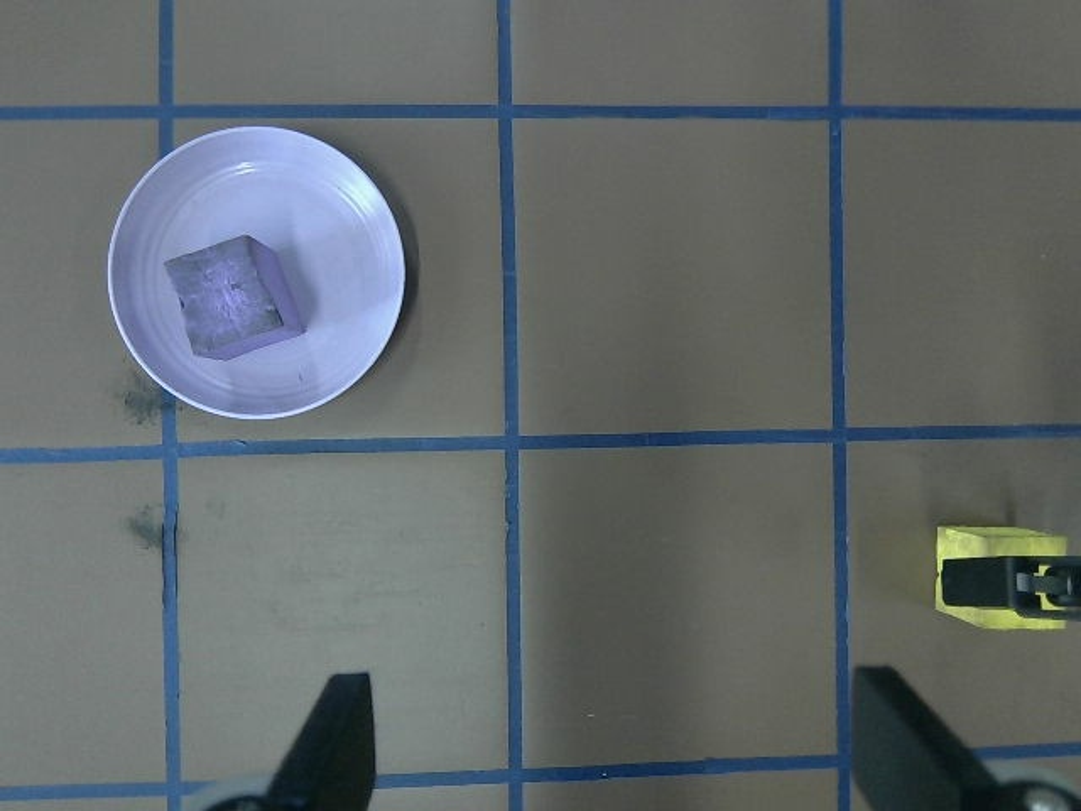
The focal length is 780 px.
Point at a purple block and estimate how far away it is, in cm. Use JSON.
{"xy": [239, 308], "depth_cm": 49.2}
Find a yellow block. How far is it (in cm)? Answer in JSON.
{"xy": [958, 541], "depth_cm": 54.9}
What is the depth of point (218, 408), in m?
0.53
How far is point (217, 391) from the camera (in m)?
0.54
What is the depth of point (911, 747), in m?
0.12
